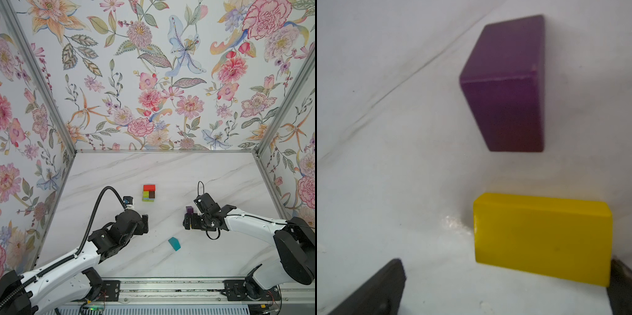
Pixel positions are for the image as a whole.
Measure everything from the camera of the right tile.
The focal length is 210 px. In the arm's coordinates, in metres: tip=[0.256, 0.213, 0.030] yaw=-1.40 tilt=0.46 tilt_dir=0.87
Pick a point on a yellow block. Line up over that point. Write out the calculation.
Yellow block: pixel (543, 239)
Going straight down, the gripper lands at: (503, 264)
Offset right in the picture ≈ 0.019 m
Offset up in the picture ≈ 0.014 m
Picture right, in the arm's axes = (cos(yaw), sin(yaw)) = (cos(-1.40), sin(-1.40)) = (0.170, -0.985)
Picture up, in the arm's axes = (-sin(yaw), cos(yaw)) = (0.985, 0.170)
Move = offset right · picture right + offset up · picture up = 0.019 · (0.170, -0.985) + 0.014 · (0.985, 0.170) = (0.017, -0.016) m
Goal = tip + move = (0.256, 0.213) + (0.017, -0.016) = (0.273, 0.197) m
Length of the move = √(0.017² + (-0.016)²) = 0.023 m
Lined up before moving (within 0.02 m)? 0.023 ≥ 0.02, so no
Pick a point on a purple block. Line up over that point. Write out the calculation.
Purple block: pixel (508, 89)
Going straight down, the gripper lands at: (503, 264)
Offset right in the picture ≈ 0.006 m
Offset up in the picture ≈ 0.073 m
Picture right, in the arm's axes = (cos(yaw), sin(yaw)) = (cos(-1.40), sin(-1.40)) = (0.170, -0.985)
Picture up, in the arm's axes = (-sin(yaw), cos(yaw)) = (0.985, 0.170)
Move = offset right · picture right + offset up · picture up = 0.006 · (0.170, -0.985) + 0.073 · (0.985, 0.170) = (0.073, 0.007) m
Goal = tip + move = (0.256, 0.213) + (0.073, 0.007) = (0.329, 0.220) m
Length of the move = √(0.073² + 0.007²) = 0.073 m
Lined up before moving (within 0.02 m)? 0.073 ≥ 0.02, so no
